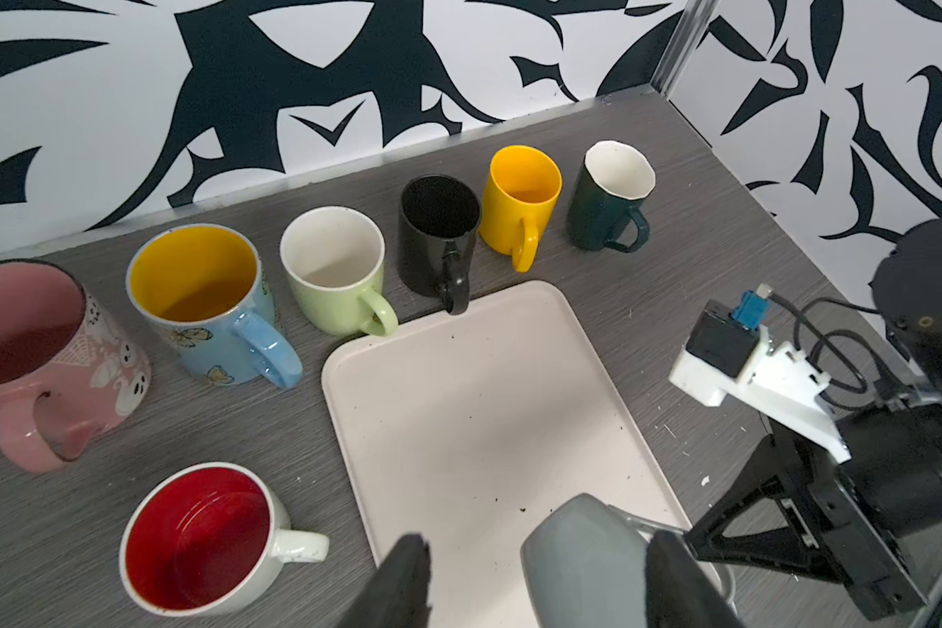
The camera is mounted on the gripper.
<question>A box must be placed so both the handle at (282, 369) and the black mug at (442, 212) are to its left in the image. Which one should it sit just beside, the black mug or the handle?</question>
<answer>The black mug.</answer>
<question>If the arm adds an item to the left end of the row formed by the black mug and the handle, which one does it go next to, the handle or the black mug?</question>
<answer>The handle.</answer>
